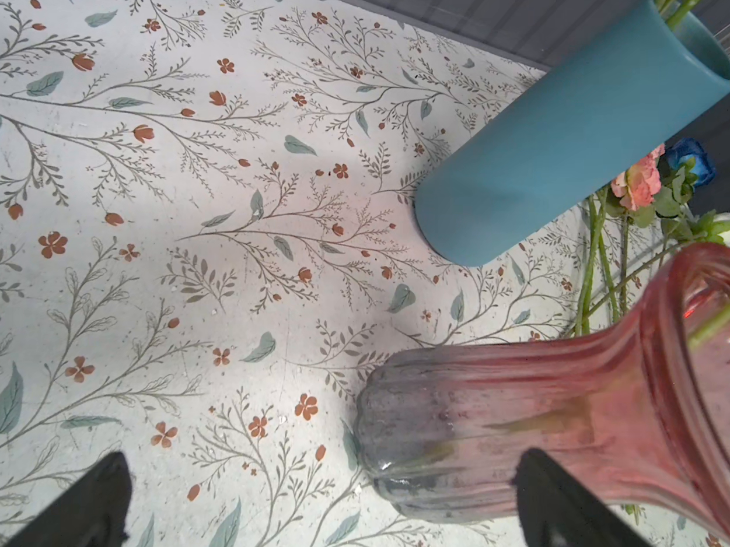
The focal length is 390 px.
- Cutting a taut straight cable from the camera to each object, which object, the coral-pink bloom or the blue vase, gets the longer cable?
Options: the coral-pink bloom | the blue vase
- the coral-pink bloom
- To put the blue vase dead centre, is aiming the camera a bit more to the left the correct fix?
Options: no | yes
- no
